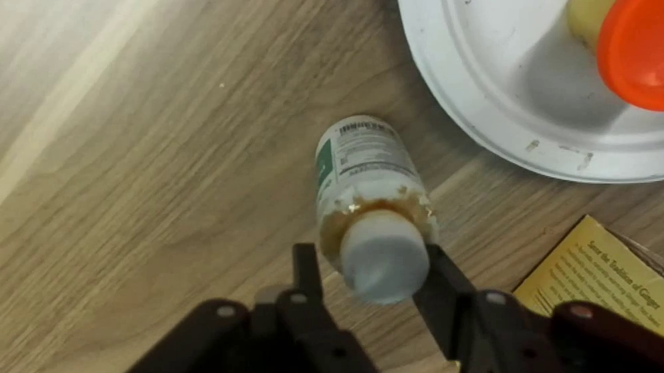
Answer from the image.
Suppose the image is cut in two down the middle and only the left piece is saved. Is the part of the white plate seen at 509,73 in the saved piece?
no

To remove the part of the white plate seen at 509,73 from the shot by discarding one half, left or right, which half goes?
right

